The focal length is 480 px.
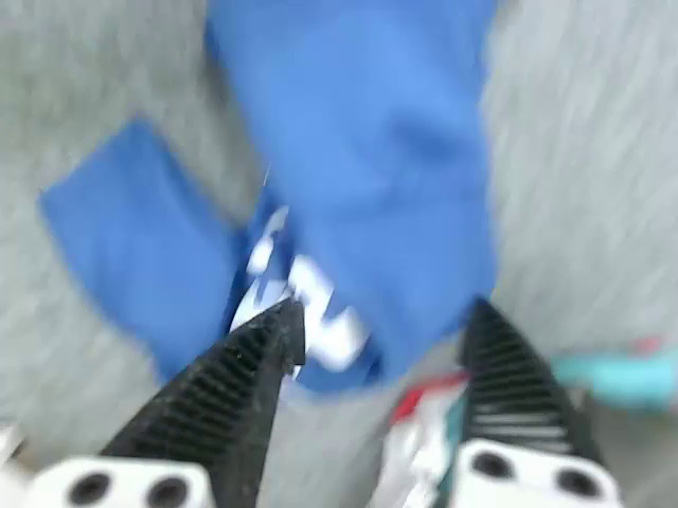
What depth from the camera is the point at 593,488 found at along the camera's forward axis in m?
0.072

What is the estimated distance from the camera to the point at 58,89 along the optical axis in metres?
0.197

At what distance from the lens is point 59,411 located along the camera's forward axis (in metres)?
0.252

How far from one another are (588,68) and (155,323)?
0.756 ft

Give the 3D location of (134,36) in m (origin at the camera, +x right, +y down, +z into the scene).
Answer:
(-0.080, -0.085, 0.193)

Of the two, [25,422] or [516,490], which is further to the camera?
[25,422]

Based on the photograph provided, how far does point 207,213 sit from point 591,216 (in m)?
0.190

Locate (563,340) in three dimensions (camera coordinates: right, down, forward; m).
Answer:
(0.128, 0.052, 0.271)

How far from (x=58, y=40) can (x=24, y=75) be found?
0.020 m

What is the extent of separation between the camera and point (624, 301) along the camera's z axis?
0.874ft

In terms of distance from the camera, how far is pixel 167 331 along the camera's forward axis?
8.98 inches

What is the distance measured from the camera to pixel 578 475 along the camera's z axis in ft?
0.240

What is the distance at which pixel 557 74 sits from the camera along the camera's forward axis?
217 mm

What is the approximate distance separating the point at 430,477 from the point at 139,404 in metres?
0.153

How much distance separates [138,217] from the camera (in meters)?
0.214

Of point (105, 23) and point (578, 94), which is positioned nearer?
point (105, 23)

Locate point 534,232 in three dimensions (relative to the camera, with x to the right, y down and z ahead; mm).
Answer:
(102, -8, 245)

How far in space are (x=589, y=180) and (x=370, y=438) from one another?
0.601 feet

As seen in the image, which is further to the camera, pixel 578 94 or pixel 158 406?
pixel 578 94

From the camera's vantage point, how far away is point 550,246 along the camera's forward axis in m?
0.249

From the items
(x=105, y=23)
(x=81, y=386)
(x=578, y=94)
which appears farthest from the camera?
(x=81, y=386)

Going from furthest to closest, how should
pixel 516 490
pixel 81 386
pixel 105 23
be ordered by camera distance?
pixel 81 386 > pixel 105 23 > pixel 516 490

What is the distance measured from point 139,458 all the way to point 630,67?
0.814 feet
